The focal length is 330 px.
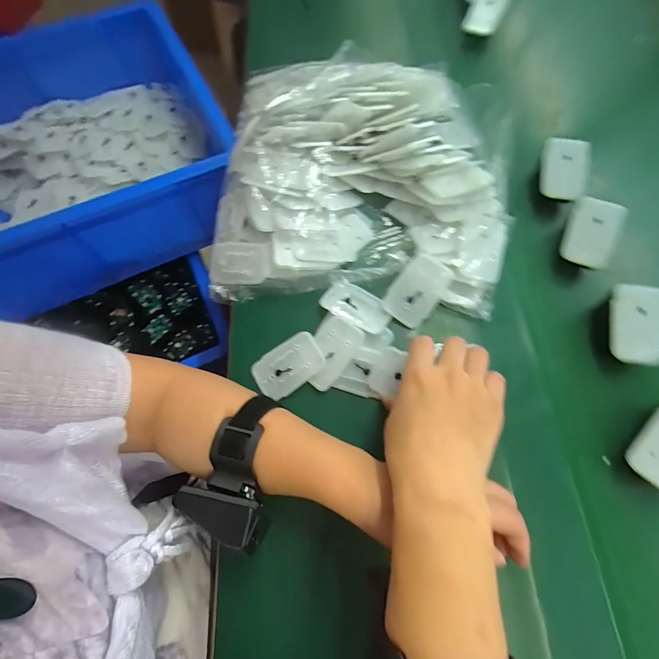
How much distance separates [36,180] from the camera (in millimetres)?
484

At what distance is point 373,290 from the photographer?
13.90 inches

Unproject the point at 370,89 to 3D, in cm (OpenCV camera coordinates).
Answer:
(4.3, -25.4, 35.3)

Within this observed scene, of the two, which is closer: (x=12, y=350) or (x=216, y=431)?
(x=12, y=350)

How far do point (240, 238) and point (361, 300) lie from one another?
0.479ft

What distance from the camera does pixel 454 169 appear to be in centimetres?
35.1

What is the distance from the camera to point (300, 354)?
1.052ft

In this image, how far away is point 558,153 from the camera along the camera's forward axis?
358 mm

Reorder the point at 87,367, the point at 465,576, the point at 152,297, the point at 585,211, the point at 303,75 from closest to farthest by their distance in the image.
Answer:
the point at 465,576, the point at 87,367, the point at 585,211, the point at 303,75, the point at 152,297

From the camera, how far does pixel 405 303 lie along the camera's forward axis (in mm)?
334

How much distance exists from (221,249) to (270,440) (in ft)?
0.70

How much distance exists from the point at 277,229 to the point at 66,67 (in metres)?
0.73

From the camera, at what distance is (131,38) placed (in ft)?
1.75

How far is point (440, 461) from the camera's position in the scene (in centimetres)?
19.6

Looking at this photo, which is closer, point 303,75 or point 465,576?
point 465,576

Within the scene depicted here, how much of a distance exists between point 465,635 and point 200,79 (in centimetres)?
60.9

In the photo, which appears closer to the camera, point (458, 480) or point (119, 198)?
point (458, 480)

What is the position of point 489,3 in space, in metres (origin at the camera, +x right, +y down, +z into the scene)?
(0.208, -0.423, 0.434)

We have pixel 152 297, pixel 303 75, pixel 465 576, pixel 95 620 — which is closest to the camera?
pixel 465 576

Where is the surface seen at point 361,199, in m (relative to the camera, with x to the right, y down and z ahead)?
(0.036, -0.149, 0.384)

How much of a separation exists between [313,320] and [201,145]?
13.61 inches

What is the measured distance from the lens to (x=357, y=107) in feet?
1.17

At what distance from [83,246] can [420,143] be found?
1.353 ft
